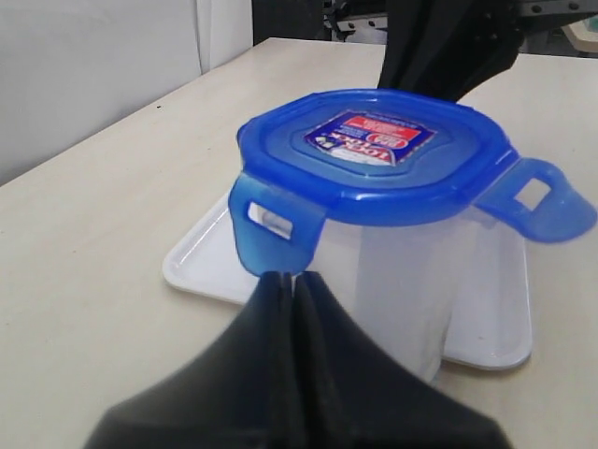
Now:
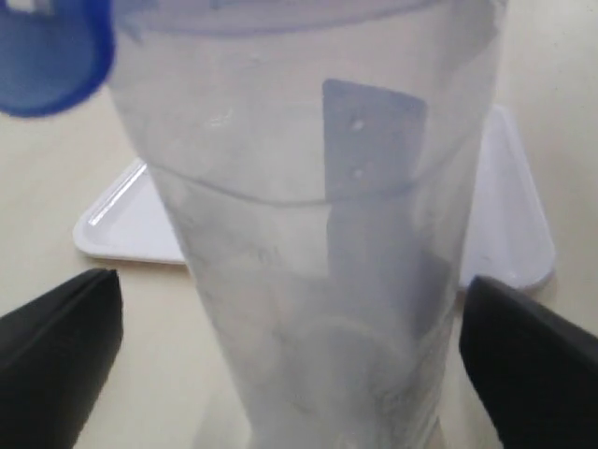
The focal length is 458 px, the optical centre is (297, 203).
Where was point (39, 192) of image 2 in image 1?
[134, 227]
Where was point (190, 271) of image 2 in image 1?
hidden
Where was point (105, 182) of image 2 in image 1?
[185, 226]
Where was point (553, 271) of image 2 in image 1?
[529, 357]
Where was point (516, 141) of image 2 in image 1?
[520, 242]
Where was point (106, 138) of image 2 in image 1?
[186, 187]
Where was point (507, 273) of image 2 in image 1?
[493, 353]
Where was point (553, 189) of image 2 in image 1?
[543, 288]
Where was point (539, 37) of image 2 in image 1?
[559, 145]
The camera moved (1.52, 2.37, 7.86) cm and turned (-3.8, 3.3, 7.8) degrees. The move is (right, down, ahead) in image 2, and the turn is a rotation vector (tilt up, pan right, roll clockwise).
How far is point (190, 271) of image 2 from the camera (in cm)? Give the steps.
Match in image 1: hidden, so can't triangulate
Depth ≈ 24.6 cm
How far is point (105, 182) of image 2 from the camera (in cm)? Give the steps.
Match in image 1: (185, 226)
Lens distortion: small
Corrected for the turn = (185, 226) rotated by (3.8, -3.3, -7.8) degrees = (159, 213)
Disparity in x = 159 - 105 = 54 px
Pixels from centre = 159 - 297 = -138 px
Depth = (focal length * move right - pixels from centre * move ahead) / disparity = (458 * 1.52 - (-138) * 7.86) / 54 = (696.16 - (-1084.68)) / 54 = 1780.84 / 54 = 33.0 cm
